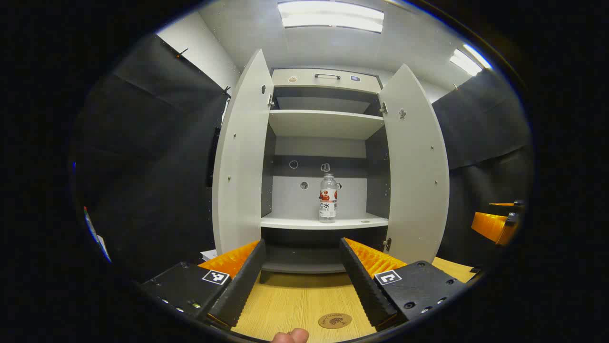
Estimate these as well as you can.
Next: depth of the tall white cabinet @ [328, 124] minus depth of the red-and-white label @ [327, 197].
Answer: approximately 94 millimeters
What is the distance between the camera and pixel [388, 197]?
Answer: approximately 481 millimeters
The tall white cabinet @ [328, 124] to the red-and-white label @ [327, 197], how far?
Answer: approximately 334 millimeters
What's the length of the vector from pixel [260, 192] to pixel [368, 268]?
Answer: approximately 404 millimeters
